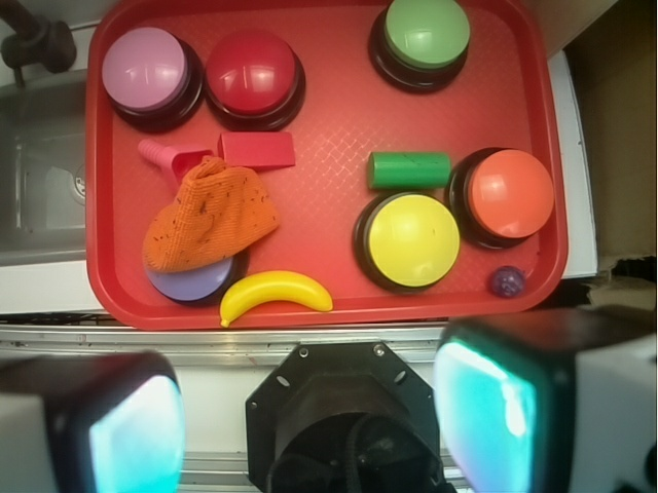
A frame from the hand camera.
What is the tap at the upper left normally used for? Running water into the sink
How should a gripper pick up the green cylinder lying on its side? Grip across its curved sides
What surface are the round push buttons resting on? They are resting on a red tray with a raised rim.
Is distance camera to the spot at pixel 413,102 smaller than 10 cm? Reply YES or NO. NO
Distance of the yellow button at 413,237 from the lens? 25.1 cm
